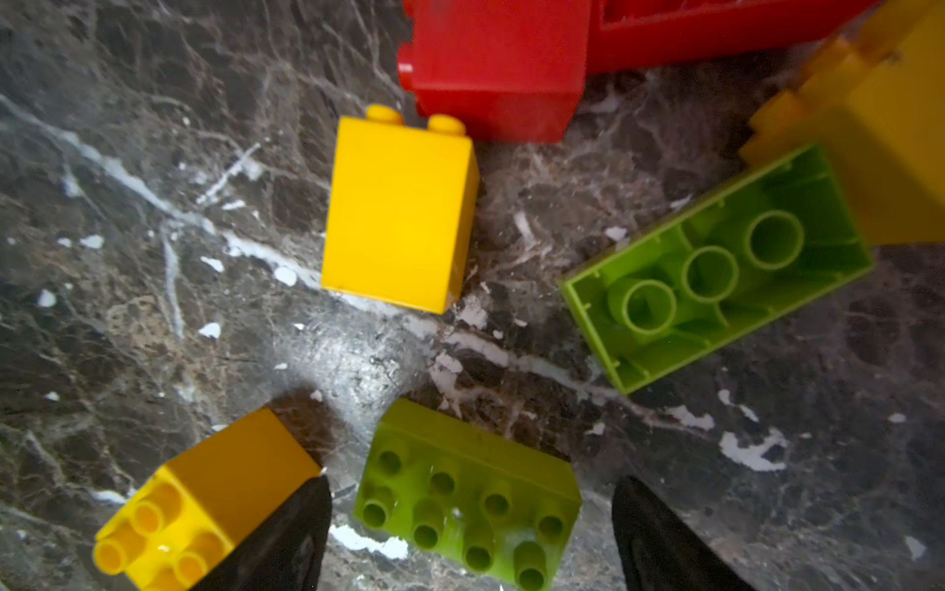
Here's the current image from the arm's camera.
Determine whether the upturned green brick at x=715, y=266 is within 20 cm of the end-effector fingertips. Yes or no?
yes
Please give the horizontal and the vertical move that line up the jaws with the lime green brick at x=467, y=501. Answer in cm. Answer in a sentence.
Jog 0.1 cm left and 0.3 cm down.
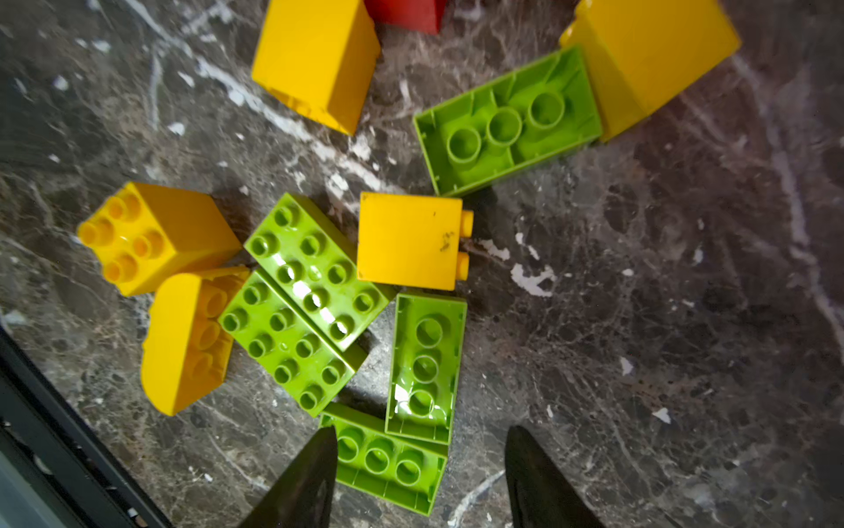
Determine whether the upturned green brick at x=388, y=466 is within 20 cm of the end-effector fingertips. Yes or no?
yes
